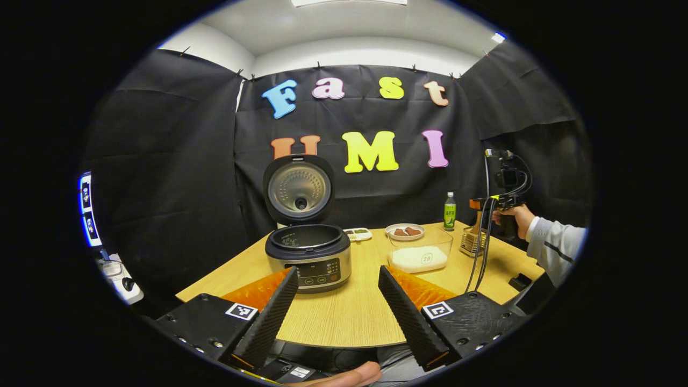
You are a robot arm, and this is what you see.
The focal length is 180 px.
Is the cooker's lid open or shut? Open
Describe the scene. A wooden table stands in a space hung with black fabric, with large colorful letters on the back wall. On the table are a cooker, a clear container with something white in it, a plate of reddish-brown food and a bottle. Gripper jaws are in the foreground, and a person's hand holds another device on the right.
what's the real distance the surface at <206, 243> to the surface at <398, 173>
Reply in plain English. Somewhere around 49.2 inches.
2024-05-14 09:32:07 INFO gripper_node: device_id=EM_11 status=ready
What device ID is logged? EM_11
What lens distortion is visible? Strong fisheye, with dark rounded edges
